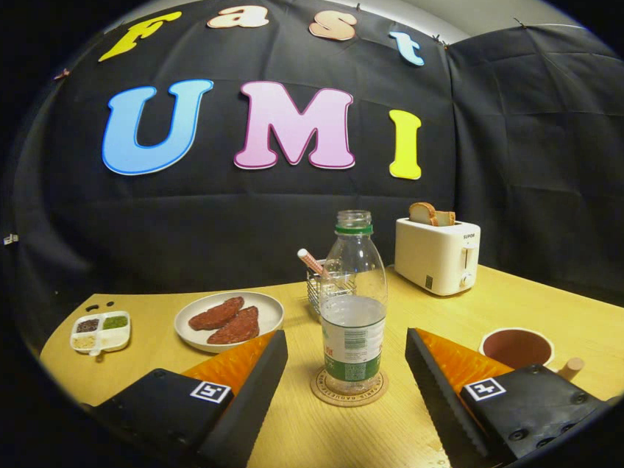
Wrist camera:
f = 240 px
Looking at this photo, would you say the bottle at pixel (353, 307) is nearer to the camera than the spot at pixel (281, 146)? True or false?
true
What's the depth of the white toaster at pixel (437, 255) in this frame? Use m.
0.444m
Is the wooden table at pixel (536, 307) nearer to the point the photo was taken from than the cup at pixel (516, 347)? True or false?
false
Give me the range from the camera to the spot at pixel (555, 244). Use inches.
23.2in
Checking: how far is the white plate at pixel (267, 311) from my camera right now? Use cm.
42.3cm
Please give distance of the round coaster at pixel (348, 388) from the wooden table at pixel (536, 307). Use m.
0.419m
